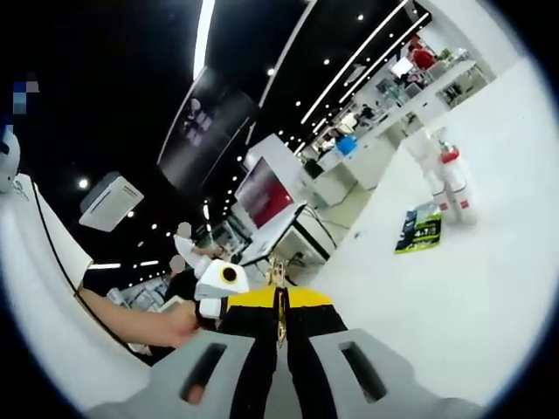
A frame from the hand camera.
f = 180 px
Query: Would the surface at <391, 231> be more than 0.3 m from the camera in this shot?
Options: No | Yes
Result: Yes
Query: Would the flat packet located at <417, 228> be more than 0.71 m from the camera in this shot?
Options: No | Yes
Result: No
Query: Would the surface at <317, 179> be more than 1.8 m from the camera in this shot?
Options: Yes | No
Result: Yes
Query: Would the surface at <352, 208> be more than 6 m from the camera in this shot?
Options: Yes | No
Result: No
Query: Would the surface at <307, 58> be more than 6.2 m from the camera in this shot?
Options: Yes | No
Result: No
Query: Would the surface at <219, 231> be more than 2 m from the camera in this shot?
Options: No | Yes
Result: Yes
